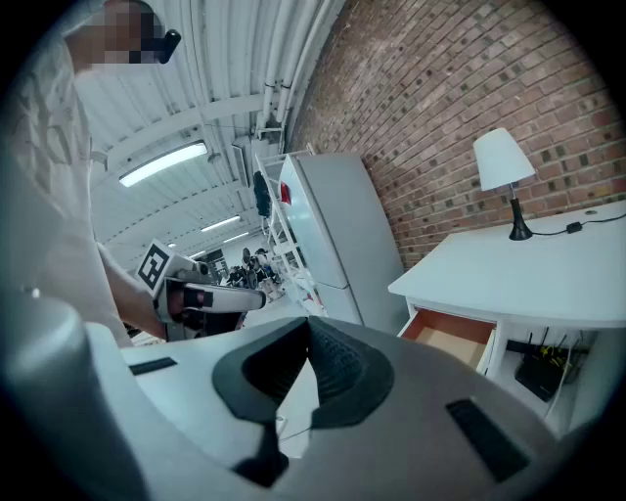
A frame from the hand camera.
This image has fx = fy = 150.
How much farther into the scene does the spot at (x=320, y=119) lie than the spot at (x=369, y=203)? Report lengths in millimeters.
285
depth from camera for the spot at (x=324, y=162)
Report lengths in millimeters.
886
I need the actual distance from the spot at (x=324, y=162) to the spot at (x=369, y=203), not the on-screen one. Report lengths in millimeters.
409
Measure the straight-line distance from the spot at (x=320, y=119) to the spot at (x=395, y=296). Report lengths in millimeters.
1779
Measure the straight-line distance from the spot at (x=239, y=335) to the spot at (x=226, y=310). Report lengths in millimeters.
122
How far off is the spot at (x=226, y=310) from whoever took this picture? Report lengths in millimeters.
165
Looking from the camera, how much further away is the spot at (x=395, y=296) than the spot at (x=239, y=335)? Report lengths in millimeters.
898
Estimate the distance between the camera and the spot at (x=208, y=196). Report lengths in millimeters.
3032
